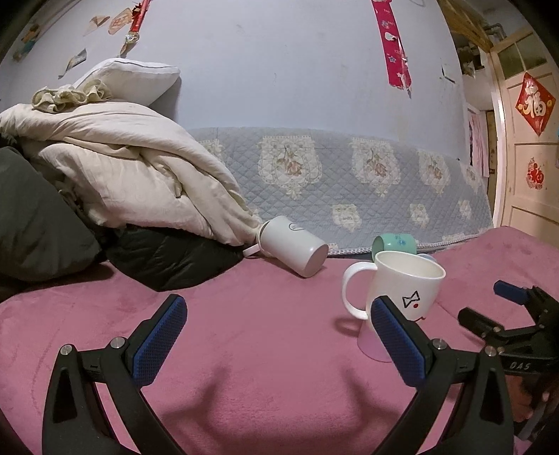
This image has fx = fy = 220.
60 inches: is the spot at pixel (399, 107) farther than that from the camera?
No.
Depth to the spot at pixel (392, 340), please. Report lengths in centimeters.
7.9 centimeters.
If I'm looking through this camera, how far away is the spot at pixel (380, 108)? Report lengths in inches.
27.6 inches.
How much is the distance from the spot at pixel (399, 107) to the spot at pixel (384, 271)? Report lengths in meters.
0.854 meters.
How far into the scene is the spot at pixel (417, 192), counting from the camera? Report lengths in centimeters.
65.8 centimeters.
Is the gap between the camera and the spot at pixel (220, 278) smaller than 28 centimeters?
No.
